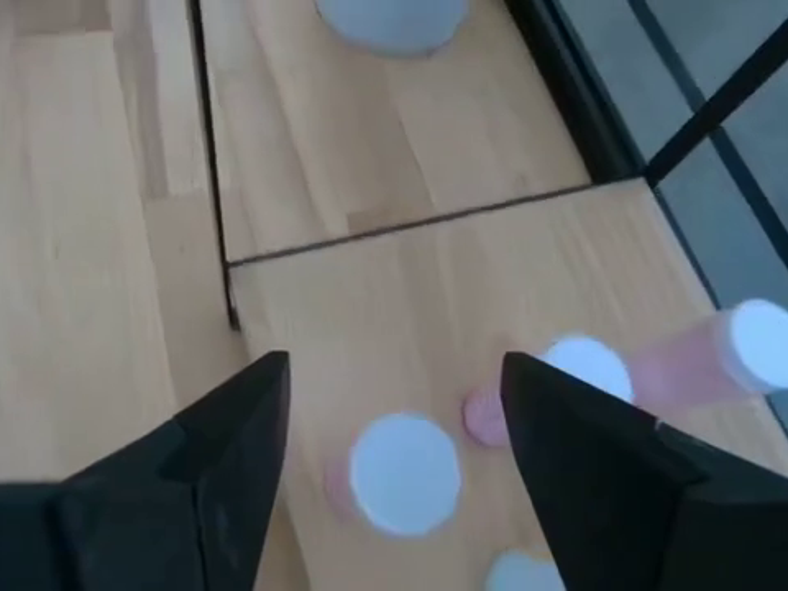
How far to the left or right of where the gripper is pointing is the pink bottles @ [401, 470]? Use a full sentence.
The sideways correction needed to align the end effector with the pink bottles @ [401, 470] is 0.1 inches to the right.
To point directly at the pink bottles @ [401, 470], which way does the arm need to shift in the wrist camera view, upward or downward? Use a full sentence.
For the fingers to point right at the pink bottles @ [401, 470], the wrist-cam view says move down.
